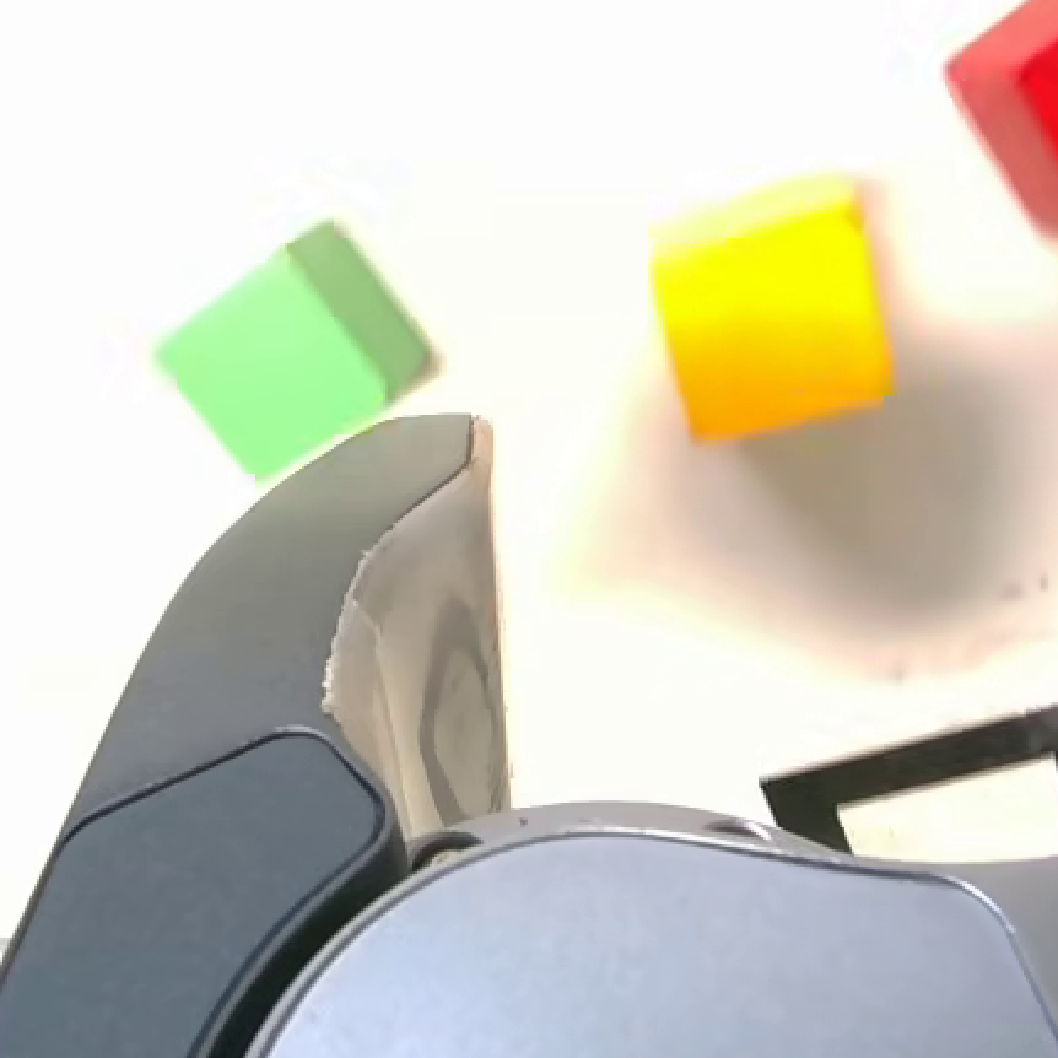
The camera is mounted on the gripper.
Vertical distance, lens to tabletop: 0.228 metres
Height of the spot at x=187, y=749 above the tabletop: 0.174 metres
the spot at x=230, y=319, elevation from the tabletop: 0.041 metres
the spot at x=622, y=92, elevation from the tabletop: 0.000 metres
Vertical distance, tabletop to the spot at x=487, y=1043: 0.195 metres
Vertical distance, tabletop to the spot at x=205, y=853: 0.183 metres
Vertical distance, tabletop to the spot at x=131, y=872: 0.184 metres
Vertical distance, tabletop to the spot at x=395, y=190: 0.000 metres
